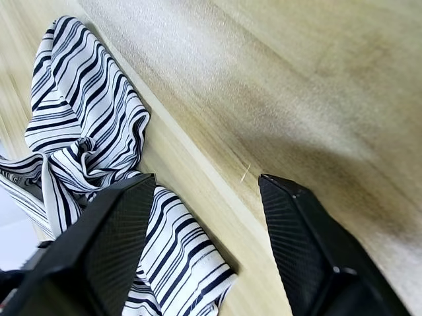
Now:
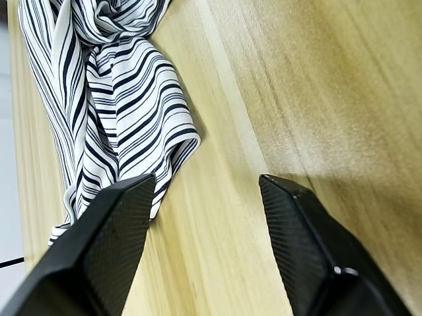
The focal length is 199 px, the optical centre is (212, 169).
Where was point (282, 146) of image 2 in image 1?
hidden
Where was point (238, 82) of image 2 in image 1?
[255, 214]
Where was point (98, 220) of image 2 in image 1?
on the gripper
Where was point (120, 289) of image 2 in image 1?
on the gripper
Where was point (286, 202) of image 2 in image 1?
on the gripper
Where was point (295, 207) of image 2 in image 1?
on the gripper
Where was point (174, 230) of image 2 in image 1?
out of view
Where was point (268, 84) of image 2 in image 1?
hidden
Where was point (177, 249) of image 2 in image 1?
out of view
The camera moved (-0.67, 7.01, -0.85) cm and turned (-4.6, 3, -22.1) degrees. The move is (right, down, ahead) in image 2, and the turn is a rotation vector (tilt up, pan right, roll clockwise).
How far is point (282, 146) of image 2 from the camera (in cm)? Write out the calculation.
In image 1: hidden, so can't triangulate
Depth ≈ 9.7 cm
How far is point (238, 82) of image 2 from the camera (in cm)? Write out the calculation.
In image 1: (255, 214)
Lens distortion: small
Without the rotation = (255, 214) rotated by (4.6, -3, 22.1) degrees = (227, 208)
Disparity in y = 208 − 82 = 126 px
Pixels from centre = 208 − 169 = 39 px
Depth = (focal length × move down − pixels from centre × move ahead) ÷ disparity = (199 × 7.01 − 39 × (-0.85)) ÷ 126 = (1394.99 − (-33.15)) ÷ 126 = 1428.14 ÷ 126 = 11.3 cm
